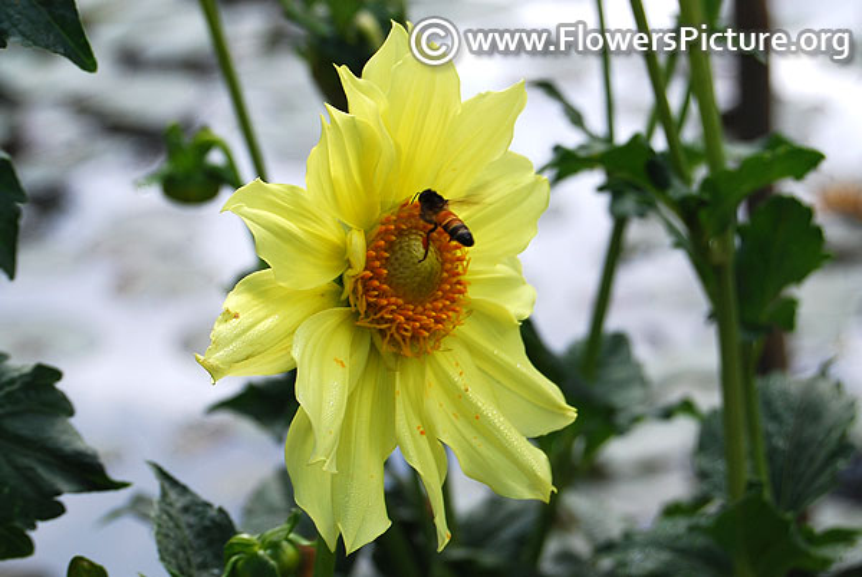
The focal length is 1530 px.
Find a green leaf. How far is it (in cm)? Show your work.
Pixel: (789, 439)
Opposite edges: (698, 477), (854, 412)
Size in pixels = sqrt((854 - 698)**2 + (477 - 412)**2) = 169 px
Physical size ~ 4.8 cm
Depth = focal length * physical size / size in pixels = 1530 * 4.8 / 169 = 43.5 cm
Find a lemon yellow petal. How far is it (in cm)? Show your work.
Pixel: (365, 457)
Opposite edges: (352, 551), (377, 355)
Size in pixels = sqrt((377 - 352)**2 + (551 - 355)**2) = 198 px
Physical size ~ 3.6 cm
Depth = focal length * physical size / size in pixels = 1530 * 3.6 / 198 = 27.8 cm
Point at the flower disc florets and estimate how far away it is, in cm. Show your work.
Pixel: (411, 283)
Opposite edges: (410, 355), (411, 203)
Size in pixels = sqrt((411 - 410)**2 + (355 - 203)**2) = 152 px
Physical size ~ 2.9 cm
Depth = focal length * physical size / size in pixels = 1530 * 2.9 / 152 = 29.2 cm
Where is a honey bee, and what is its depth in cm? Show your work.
Pixel: (441, 220)
Opposite edges: (418, 193), (464, 246)
Size in pixels = sqrt((464 - 418)**2 + (246 - 193)**2) = 70 px
Physical size ~ 1.3 cm
Depth = focal length * physical size / size in pixels = 1530 * 1.3 / 70 = 28.4 cm
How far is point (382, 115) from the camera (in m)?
0.28
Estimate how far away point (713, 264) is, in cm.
37.1
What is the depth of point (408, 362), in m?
0.29
